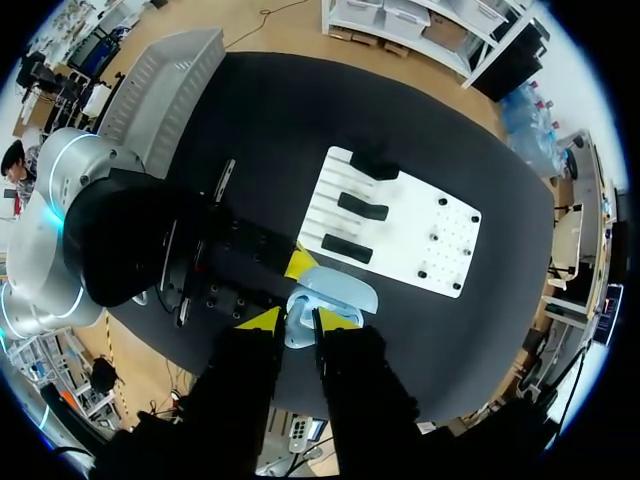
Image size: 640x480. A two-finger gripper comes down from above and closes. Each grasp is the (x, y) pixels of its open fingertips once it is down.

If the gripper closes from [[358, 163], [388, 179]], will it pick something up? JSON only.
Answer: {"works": false, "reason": "too_narrow"}

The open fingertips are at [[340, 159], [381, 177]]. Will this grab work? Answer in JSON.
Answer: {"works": false, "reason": "finger_hits_object"}

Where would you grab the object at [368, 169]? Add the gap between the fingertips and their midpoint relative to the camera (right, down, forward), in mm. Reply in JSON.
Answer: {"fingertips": [[366, 185], [373, 158]], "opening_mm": 45, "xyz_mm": [91, -90, 288]}

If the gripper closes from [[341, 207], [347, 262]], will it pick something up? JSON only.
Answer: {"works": false, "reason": "finger_hits_object"}

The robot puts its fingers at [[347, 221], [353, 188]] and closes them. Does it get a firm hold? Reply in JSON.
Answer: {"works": true}

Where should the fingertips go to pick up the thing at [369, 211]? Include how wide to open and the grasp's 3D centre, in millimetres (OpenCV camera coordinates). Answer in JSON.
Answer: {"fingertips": [[355, 222], [364, 194]], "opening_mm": 42, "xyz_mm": [72, -35, 286]}

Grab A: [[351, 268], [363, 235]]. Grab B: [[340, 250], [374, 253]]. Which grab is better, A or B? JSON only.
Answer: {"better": "A", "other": "slips"}

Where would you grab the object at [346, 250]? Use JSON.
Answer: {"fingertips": [[339, 261], [349, 233]]}

